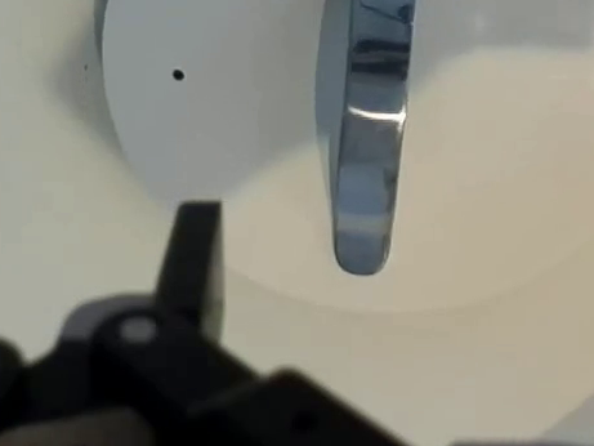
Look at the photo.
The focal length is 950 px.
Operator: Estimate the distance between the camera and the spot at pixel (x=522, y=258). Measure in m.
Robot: 0.38 m
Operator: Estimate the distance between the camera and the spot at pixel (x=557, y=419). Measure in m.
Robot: 0.43 m
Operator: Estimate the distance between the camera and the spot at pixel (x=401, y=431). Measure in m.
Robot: 0.45 m
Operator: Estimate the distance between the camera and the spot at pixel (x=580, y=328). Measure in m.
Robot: 0.40 m
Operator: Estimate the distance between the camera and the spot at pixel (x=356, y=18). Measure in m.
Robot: 0.31 m
